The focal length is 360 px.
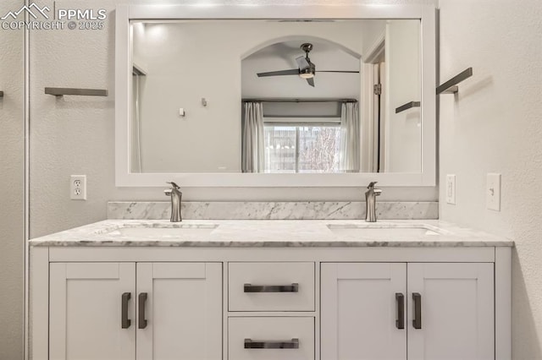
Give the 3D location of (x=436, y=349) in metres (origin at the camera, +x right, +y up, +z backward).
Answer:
(0.51, -0.52, -1.12)

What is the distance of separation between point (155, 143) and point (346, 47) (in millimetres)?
974

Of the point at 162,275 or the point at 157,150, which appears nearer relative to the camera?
the point at 162,275

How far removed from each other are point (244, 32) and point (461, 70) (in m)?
0.94

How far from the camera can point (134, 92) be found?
5.45ft

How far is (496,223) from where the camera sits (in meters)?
1.20

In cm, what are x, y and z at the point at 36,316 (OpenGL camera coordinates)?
(-73, -42, -113)

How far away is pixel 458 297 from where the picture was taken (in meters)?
1.12

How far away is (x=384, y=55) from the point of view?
1664 millimetres

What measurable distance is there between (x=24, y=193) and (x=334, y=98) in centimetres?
146

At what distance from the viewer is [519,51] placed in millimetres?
1077

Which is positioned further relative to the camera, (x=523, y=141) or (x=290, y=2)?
(x=290, y=2)

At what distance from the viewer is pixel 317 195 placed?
1.68 meters

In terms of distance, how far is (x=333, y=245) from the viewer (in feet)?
3.70

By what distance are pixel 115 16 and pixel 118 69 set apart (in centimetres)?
25

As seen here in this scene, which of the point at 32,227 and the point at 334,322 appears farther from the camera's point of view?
the point at 32,227

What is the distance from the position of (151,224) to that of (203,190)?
274 mm

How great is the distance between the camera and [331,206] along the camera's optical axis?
1.65m

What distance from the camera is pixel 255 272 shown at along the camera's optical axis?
44.4 inches

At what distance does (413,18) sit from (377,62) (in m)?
0.26

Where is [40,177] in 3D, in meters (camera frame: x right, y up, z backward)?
(-1.06, 0.01, -1.67)
